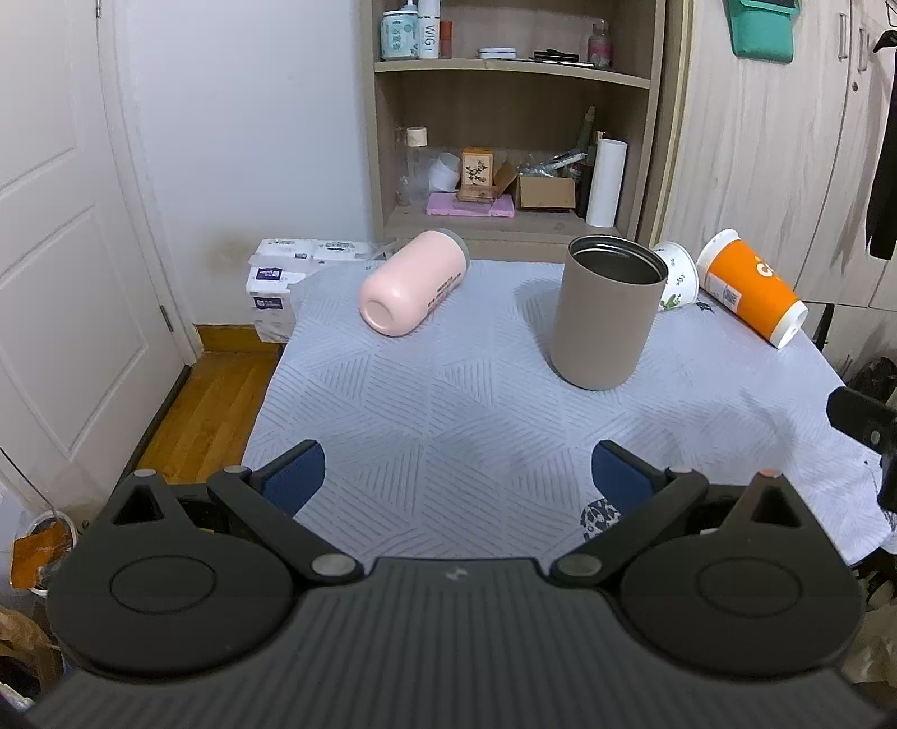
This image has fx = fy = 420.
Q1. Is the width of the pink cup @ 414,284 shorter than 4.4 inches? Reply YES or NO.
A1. YES

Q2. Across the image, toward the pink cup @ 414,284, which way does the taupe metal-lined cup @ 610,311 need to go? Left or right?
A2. Left

